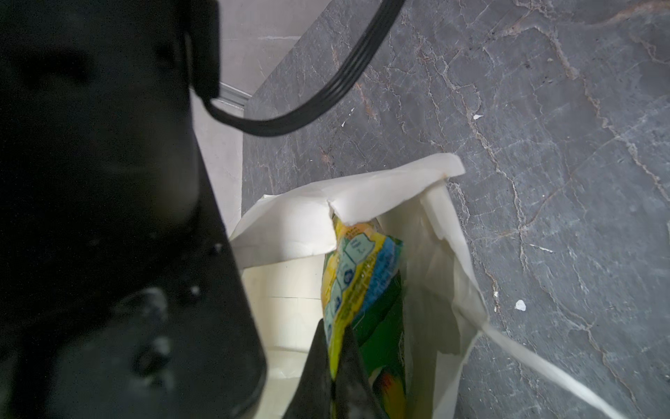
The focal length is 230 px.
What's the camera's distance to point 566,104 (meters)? I'd estimate 0.180 meters.
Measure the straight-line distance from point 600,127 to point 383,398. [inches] That's roughly 8.7 inches.
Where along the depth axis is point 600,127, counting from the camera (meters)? Close to 0.166 meters.
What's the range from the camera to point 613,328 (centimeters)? That's 15.3 centimeters.
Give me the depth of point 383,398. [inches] Its depth is about 4.0 inches.
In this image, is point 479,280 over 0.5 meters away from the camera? no
